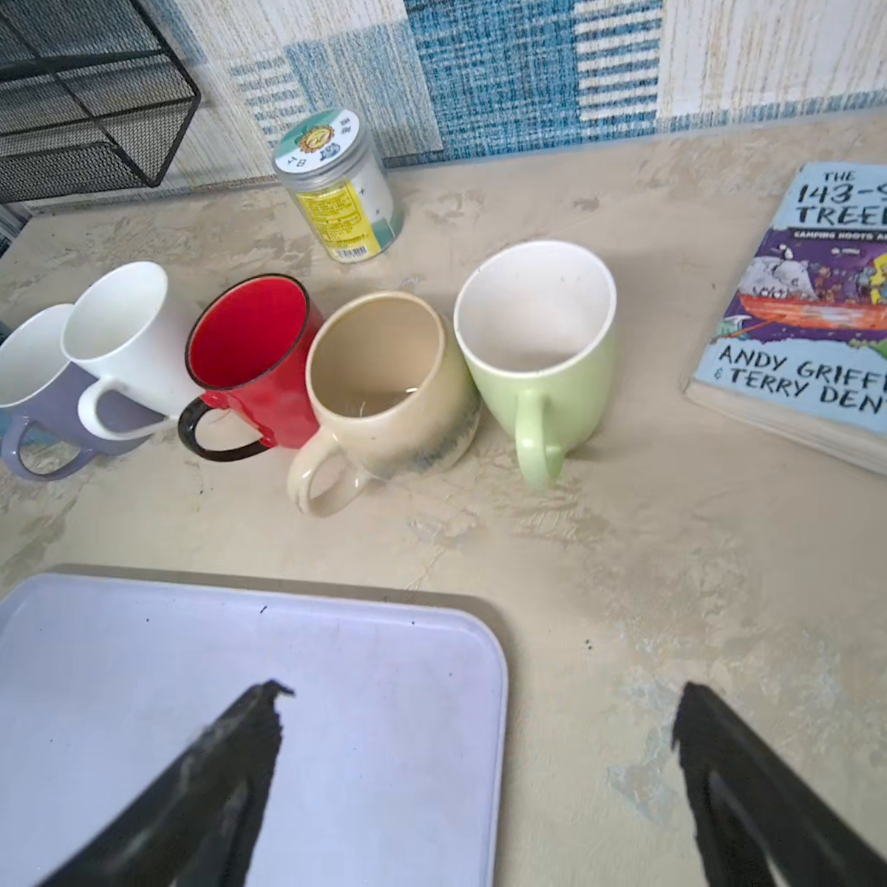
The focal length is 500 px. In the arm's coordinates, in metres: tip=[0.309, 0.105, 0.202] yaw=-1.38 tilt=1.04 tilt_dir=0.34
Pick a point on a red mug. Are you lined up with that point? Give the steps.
Red mug: at (252, 337)
Going straight down, the gripper lands at: (567, 748)
Error right in the picture ≈ -0.201 m
Error up in the picture ≈ 0.248 m
Picture right, in the arm's axes = (cos(yaw), sin(yaw)) = (cos(-1.38), sin(-1.38)) = (0.190, -0.982)
Picture up, in the arm's axes = (-sin(yaw), cos(yaw)) = (0.982, 0.190)
Move = error right × picture right + error up × picture up = -0.201 × (0.190, -0.982) + 0.248 × (0.982, 0.190) = (0.205, 0.245) m
Goal = tip + move = (0.309, 0.105) + (0.205, 0.245) = (0.514, 0.350) m
Distance to move = √(0.205² + 0.245²) = 0.319 m
Lined up (within 0.02 m)? 0.319 ≥ 0.02, so no
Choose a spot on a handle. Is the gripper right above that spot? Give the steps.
Handle: at (198, 408)
Going straight down, the gripper lands at: (567, 748)
Error right in the picture ≈ -0.203 m
Error up in the picture ≈ 0.173 m
Picture right, in the arm's axes = (cos(yaw), sin(yaw)) = (cos(-1.38), sin(-1.38)) = (0.190, -0.982)
Picture up, in the arm's axes = (-sin(yaw), cos(yaw)) = (0.982, 0.190)
Move = error right × picture right + error up × picture up = -0.203 × (0.190, -0.982) + 0.173 × (0.982, 0.190) = (0.131, 0.232) m
Goal = tip + move = (0.309, 0.105) + (0.131, 0.232) = (0.440, 0.337) m
Distance to move = √(0.131² + 0.232²) = 0.266 m
Lined up (within 0.02 m)? 0.266 ≥ 0.02, so no
